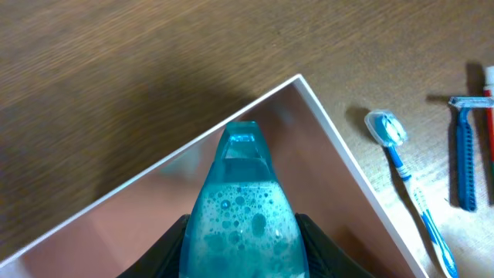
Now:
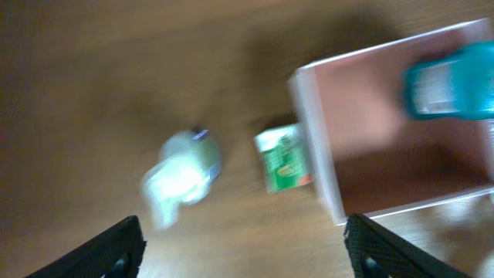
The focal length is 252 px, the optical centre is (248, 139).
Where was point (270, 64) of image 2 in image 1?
[47, 196]
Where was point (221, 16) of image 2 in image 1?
out of view
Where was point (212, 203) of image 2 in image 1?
out of view
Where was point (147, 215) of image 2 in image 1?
out of view
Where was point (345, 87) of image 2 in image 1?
[183, 193]
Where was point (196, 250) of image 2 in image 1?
out of view
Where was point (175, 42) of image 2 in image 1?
out of view
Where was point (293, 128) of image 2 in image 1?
out of view
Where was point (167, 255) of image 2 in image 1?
out of view
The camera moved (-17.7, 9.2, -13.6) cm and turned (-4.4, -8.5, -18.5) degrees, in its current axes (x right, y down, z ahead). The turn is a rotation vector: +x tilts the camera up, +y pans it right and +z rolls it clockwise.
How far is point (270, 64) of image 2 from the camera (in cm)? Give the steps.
In image 1: (47, 196)
Lens distortion: small
Corrected for the turn = (47, 196) rotated by (4.4, 8.5, 18.5) degrees = (99, 118)
Disparity in x = 99 − 270 = -171 px
Pixels from centre = 99 − 248 = -149 px
Depth = (focal length × move right − pixels from centre × move ahead) ÷ disparity = (252 × (-17.7) − (-149) × (-13.6)) ÷ (-171) = (-4460.4 − 2026.4) ÷ (-171) = -6486.8 ÷ (-171) = 37.9 cm
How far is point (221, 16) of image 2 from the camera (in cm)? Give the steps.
In image 1: out of view, so can't triangulate
Depth ≈ 37.4 cm
